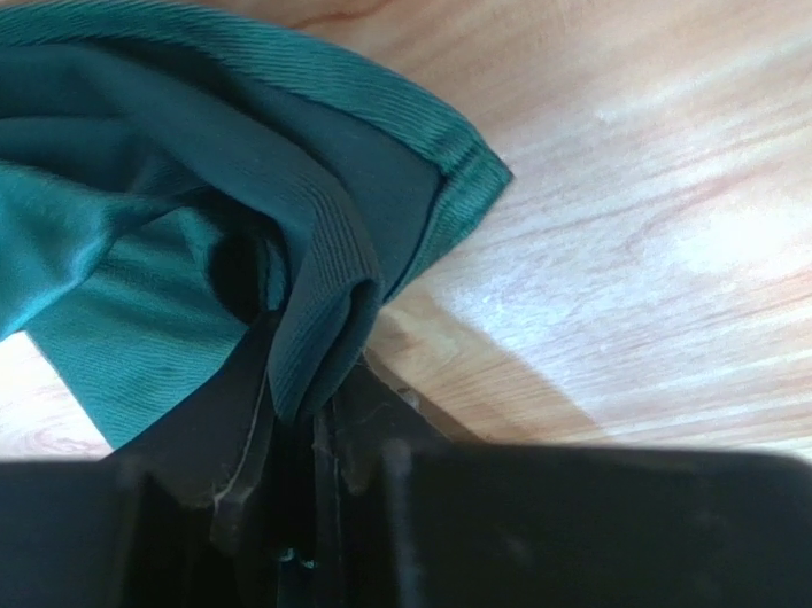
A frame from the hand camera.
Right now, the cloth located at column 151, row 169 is 0.04 meters from the gripper tips.
